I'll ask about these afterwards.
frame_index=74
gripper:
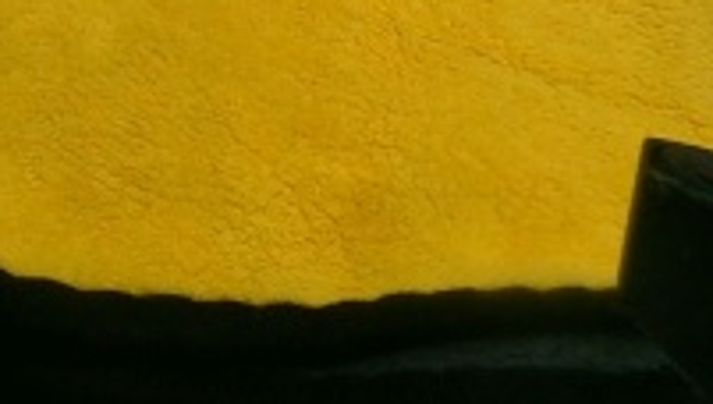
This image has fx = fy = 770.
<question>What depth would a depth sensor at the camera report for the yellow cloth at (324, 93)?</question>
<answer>Roughly 16.6 cm from the viewpoint.</answer>
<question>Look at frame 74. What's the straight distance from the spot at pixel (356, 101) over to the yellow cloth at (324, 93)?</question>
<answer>Around 0.7 cm, point to point.</answer>
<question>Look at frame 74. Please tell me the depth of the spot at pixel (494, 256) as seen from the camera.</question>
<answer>Roughly 15.2 cm from the viewpoint.</answer>
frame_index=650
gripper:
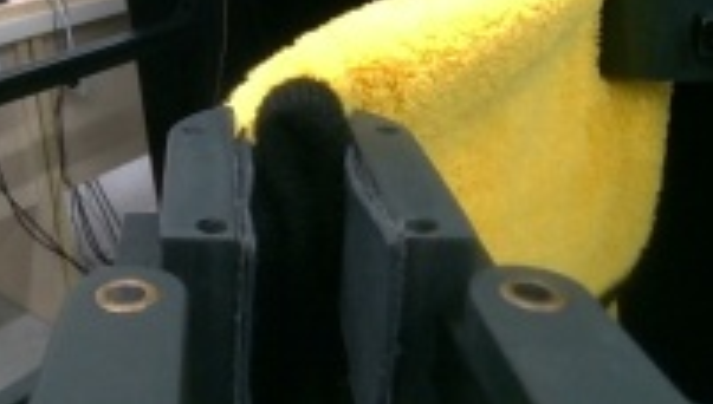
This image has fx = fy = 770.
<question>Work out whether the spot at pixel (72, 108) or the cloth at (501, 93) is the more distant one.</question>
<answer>The spot at pixel (72, 108) is deeper.</answer>
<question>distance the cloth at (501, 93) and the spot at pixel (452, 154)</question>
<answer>About 2.1 cm, straight-line.</answer>
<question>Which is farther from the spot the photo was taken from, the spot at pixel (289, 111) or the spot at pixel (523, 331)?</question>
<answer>Farther: the spot at pixel (289, 111)</answer>
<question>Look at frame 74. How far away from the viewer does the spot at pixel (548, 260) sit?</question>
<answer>Roughly 15.3 cm from the viewpoint.</answer>
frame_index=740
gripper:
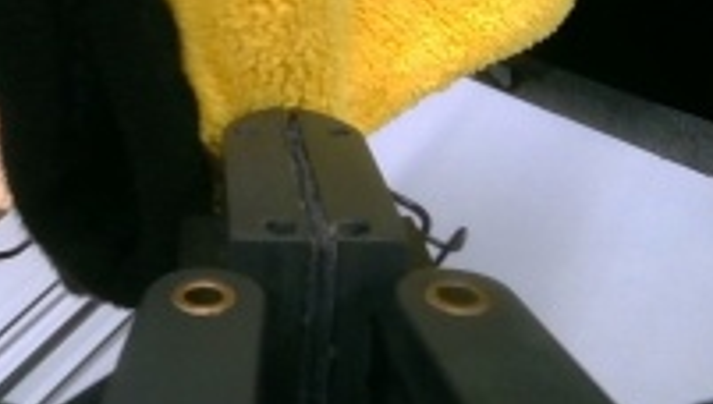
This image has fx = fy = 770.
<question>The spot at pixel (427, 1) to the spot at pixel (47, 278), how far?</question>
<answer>roughly 26.7 cm</answer>
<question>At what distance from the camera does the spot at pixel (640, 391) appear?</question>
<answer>Somewhere near 34.8 cm.</answer>
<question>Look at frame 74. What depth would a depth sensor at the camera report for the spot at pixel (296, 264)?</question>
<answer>Approximately 14.3 cm.</answer>
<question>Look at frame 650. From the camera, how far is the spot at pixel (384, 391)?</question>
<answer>8.2 cm, roughly.</answer>
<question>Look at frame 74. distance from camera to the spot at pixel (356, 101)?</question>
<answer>The spot at pixel (356, 101) sits about 16.7 cm away.</answer>
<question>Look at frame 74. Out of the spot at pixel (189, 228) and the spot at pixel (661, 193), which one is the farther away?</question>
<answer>The spot at pixel (189, 228), it's more distant.</answer>
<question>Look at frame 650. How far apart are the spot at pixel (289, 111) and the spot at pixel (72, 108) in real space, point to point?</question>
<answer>That's roughly 147.5 cm.</answer>
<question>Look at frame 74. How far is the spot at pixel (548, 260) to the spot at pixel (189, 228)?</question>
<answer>About 6.7 cm, straight-line.</answer>
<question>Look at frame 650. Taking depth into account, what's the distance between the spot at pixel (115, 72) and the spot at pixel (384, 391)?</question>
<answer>approx 153.6 cm</answer>
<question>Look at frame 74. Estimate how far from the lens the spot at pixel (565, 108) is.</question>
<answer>The depth is 17.9 cm.</answer>
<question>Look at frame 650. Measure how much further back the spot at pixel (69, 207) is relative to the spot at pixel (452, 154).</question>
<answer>139.5 cm, approximately.</answer>
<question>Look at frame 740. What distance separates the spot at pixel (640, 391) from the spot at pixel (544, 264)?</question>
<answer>That's roughly 6.7 cm.</answer>
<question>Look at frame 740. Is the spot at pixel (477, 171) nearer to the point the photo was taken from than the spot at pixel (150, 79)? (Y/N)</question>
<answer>N.</answer>
